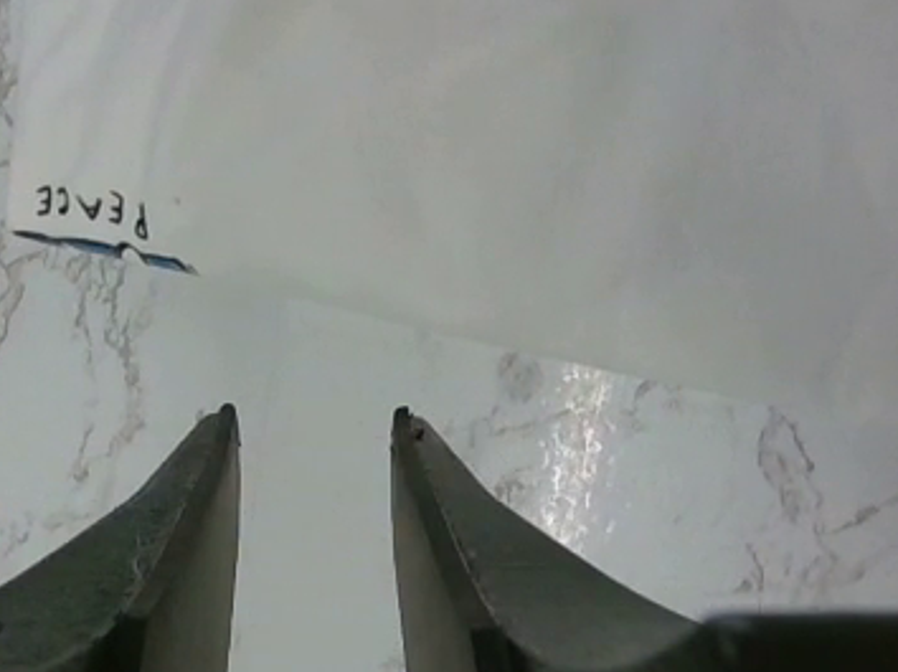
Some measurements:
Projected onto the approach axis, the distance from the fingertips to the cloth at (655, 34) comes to 0.077 meters.
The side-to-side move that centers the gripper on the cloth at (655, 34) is 0.064 meters to the right.
